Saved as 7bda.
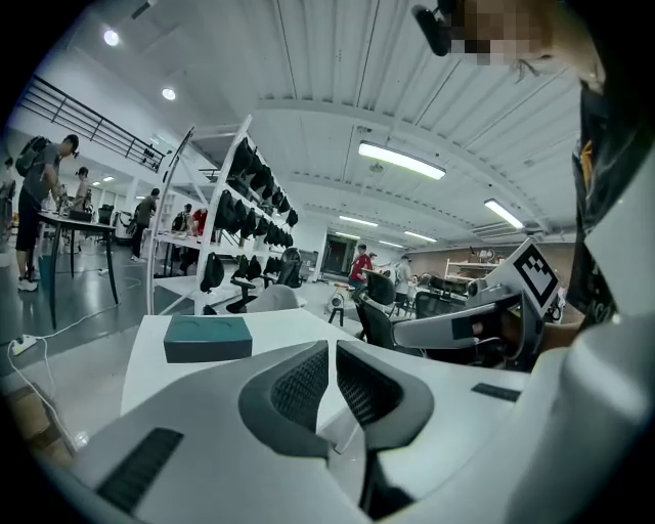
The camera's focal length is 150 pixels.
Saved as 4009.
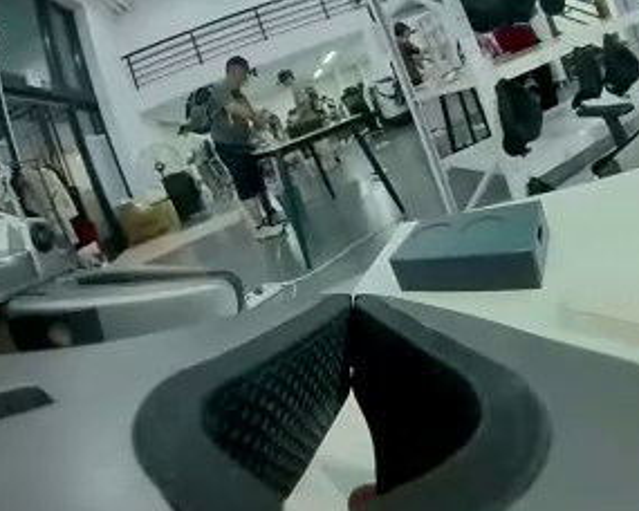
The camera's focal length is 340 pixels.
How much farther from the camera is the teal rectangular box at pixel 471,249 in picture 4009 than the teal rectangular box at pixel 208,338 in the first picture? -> 0.6 feet
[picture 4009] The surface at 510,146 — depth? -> 3.2 feet
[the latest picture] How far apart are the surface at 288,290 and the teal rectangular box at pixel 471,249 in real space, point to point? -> 4.9 feet
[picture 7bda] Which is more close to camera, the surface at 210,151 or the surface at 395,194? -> the surface at 210,151
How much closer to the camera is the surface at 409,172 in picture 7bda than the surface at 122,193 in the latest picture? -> 10.1 feet
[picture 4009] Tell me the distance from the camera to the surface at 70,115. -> 14.3 feet
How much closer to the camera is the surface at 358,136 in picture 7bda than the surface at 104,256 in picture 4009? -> 6.1 feet
